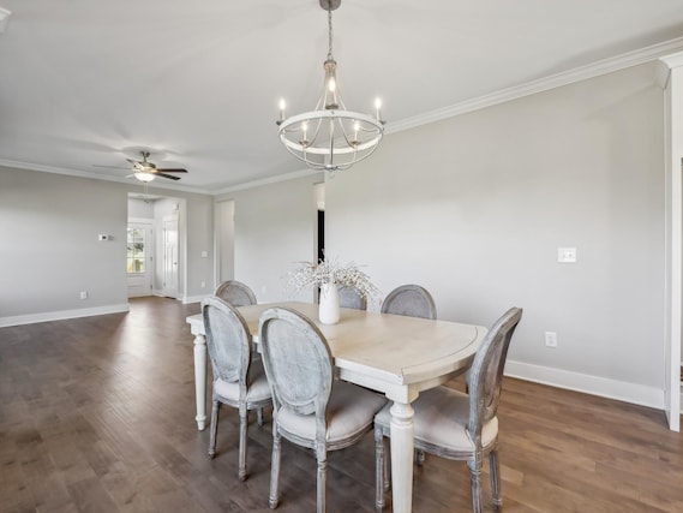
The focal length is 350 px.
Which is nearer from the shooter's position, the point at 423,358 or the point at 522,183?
the point at 423,358

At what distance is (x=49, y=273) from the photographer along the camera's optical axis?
5556 millimetres

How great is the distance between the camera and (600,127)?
283 centimetres

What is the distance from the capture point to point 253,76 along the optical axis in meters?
2.86

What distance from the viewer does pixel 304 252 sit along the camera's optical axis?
5983 millimetres

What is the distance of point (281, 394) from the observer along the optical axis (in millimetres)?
1589

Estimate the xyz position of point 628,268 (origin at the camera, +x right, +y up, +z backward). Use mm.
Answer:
(2172, -92, -2739)

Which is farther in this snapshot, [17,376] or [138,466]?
[17,376]

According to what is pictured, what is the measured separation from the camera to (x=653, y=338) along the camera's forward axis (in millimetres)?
2673

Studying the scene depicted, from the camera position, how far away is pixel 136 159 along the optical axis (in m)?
5.17

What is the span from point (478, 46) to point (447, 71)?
352mm

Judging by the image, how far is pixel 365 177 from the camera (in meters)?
4.25

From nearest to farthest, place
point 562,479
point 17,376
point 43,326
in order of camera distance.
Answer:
1. point 562,479
2. point 17,376
3. point 43,326

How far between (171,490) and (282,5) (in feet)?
8.91

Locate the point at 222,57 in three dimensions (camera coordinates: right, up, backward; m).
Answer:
(-0.90, 1.50, -2.57)

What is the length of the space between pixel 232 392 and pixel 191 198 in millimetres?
6709

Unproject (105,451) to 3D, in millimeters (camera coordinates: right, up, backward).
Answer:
(-1416, -1162, -1999)

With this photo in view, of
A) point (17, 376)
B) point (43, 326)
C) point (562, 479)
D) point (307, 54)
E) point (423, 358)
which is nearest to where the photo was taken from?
point (423, 358)

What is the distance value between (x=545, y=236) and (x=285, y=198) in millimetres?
4382

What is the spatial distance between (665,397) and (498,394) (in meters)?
1.87

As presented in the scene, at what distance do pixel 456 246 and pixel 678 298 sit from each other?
1.62 meters

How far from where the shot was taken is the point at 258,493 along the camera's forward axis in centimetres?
168

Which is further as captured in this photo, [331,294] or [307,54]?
[307,54]
